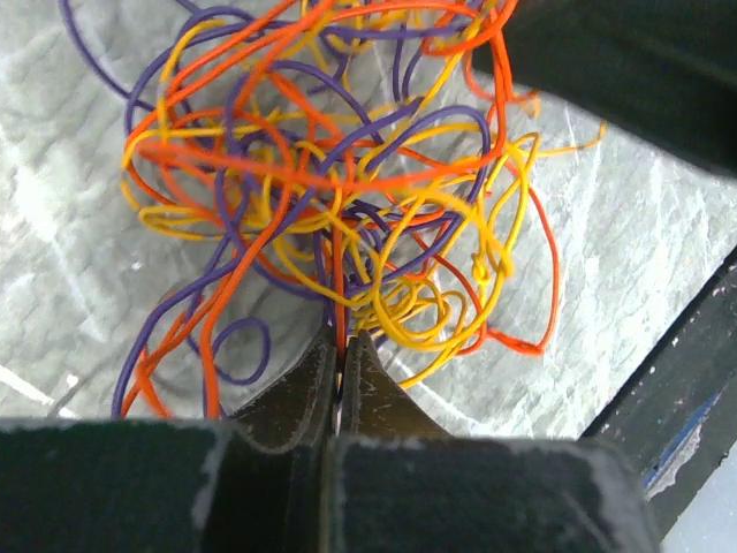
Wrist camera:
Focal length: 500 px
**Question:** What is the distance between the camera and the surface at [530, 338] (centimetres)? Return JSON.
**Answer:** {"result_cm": 21}

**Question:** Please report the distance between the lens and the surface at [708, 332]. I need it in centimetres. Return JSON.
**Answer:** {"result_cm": 28}

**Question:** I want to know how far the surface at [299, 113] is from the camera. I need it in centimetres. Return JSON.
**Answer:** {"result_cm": 15}

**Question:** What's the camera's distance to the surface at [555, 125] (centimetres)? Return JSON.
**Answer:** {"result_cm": 19}

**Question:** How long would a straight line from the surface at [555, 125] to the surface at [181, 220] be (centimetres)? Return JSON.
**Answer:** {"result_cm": 14}

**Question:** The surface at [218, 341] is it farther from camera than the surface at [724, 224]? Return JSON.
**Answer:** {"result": false}

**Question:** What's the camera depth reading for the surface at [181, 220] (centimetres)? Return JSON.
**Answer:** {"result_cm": 14}

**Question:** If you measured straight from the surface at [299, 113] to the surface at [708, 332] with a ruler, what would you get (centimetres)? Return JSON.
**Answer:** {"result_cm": 26}

